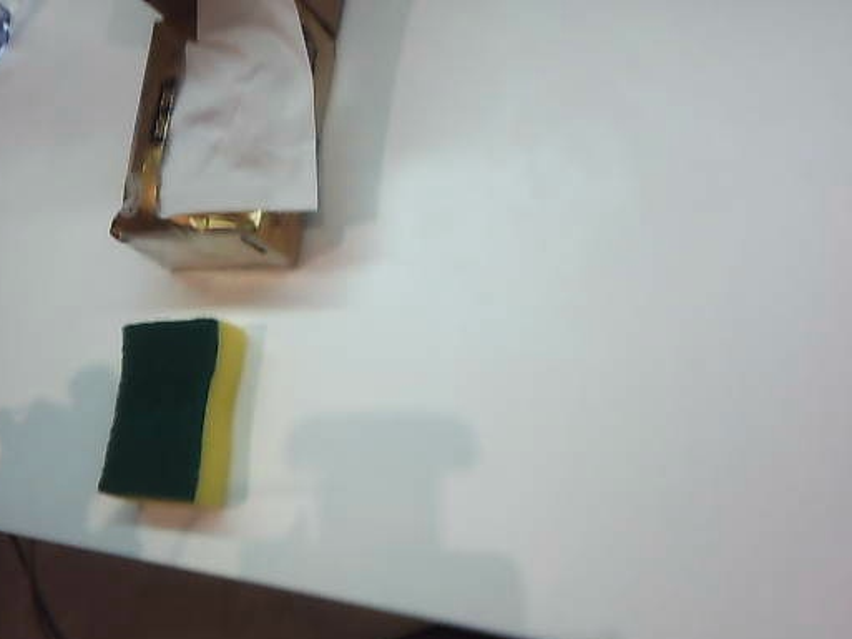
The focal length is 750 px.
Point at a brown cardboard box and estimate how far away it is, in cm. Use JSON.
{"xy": [259, 239], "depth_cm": 39.1}
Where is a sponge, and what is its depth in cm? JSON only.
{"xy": [181, 365], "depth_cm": 41.7}
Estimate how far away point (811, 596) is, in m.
0.271
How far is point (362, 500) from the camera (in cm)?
37.3
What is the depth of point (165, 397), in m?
0.419
